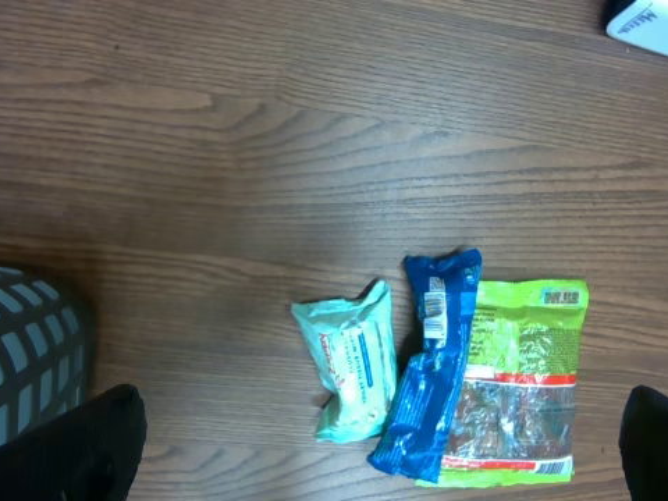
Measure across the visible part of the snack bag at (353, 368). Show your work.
True size: about 11.5 cm
Opposite edges: (340, 300), (367, 438)
Apparent size = sqrt((367 - 340)^2 + (438 - 300)^2) = 141 px
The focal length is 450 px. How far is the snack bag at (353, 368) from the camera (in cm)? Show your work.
Distance from the camera = focal length * true size / apparent size = 450 * 11.5 / 141 = 36.7 cm
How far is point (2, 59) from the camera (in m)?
0.32
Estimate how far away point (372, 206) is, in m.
0.37
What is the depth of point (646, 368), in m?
0.42
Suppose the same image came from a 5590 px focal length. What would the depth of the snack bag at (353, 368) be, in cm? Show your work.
Distance from the camera = focal length * true size / apparent size = 5590 * 11.5 / 141 = 455.9 cm
